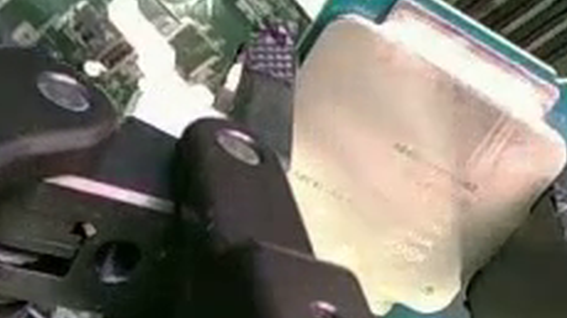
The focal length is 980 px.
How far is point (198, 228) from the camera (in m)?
0.10
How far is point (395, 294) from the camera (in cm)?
15.8
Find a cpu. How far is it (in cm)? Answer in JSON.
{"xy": [432, 144], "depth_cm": 14.4}
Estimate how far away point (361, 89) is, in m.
0.14
